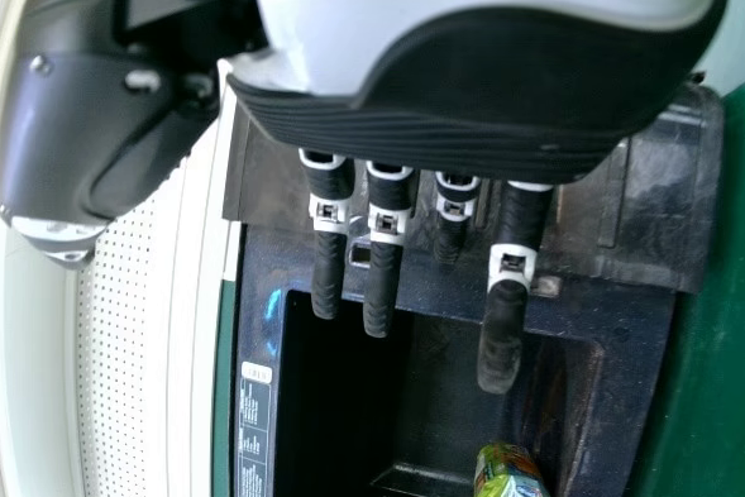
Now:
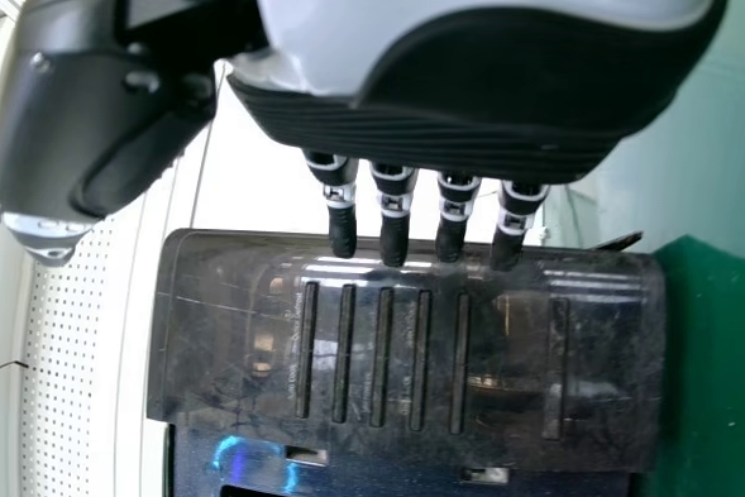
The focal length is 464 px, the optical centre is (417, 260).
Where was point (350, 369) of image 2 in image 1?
hidden
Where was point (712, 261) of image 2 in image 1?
out of view
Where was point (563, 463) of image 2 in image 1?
[615, 272]
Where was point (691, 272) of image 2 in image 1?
[744, 108]
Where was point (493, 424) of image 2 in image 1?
[552, 225]
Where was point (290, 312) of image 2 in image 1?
hidden
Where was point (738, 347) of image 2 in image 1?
out of view
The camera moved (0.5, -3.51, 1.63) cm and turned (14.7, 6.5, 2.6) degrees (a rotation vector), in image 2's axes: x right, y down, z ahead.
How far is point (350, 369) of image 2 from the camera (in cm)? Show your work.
In image 1: hidden, so can't triangulate
Depth: about 19.1 cm
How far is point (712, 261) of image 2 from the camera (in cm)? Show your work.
In image 1: out of view, so can't triangulate
Depth: about 17.3 cm
